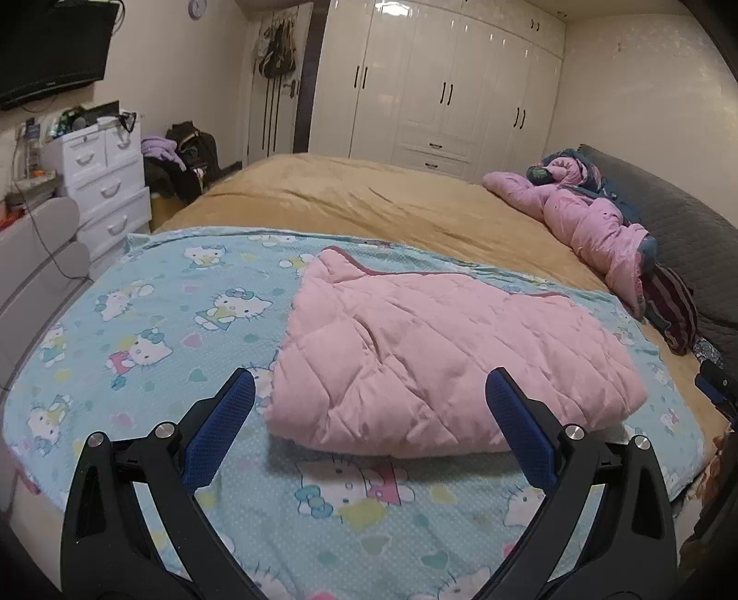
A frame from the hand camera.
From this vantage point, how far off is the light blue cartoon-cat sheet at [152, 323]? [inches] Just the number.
14.0
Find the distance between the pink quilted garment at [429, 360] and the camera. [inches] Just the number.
11.0
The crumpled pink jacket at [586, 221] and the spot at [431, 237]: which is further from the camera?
crumpled pink jacket at [586, 221]
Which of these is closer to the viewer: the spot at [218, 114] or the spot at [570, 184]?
spot at [570, 184]
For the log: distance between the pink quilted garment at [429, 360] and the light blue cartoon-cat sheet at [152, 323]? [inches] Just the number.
16.3
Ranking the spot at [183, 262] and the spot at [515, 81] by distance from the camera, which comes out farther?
spot at [515, 81]
